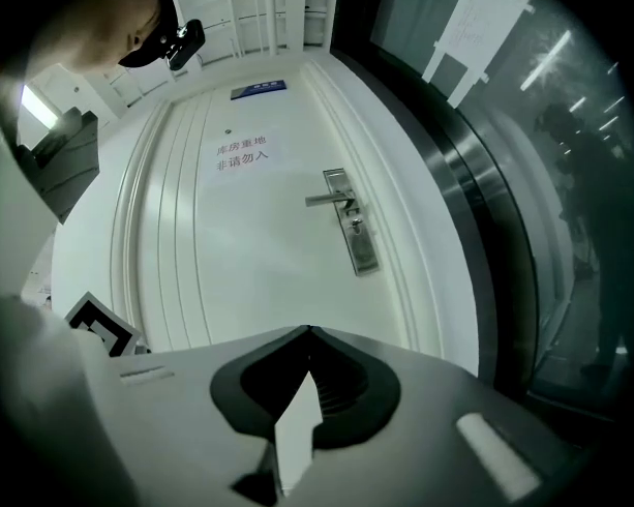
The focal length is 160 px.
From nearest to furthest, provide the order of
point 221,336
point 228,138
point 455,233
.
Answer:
point 221,336 < point 455,233 < point 228,138

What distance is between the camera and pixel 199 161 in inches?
17.78

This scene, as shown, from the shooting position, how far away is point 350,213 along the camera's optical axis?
16.99 inches

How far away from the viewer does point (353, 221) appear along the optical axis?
42.9cm

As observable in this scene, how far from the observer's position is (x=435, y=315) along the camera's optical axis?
353mm

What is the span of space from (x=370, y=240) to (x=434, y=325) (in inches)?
11.92

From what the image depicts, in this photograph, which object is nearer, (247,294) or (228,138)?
(247,294)

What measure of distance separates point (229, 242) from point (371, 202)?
42.6 cm

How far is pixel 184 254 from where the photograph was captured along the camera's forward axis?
0.393m

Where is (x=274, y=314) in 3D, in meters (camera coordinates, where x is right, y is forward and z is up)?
(-0.110, 0.383, -0.157)

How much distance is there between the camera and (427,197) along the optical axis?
1.438ft

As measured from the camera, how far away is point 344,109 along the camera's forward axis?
47.6 centimetres

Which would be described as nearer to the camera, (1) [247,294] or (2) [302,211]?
(1) [247,294]

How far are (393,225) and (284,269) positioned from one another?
0.322 metres

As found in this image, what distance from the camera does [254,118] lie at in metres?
0.501

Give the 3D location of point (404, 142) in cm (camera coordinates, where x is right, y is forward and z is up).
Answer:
(34.7, 48.6, 43.6)

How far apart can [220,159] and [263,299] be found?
0.504 metres

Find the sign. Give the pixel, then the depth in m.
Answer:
(240, 154), 0.461 m
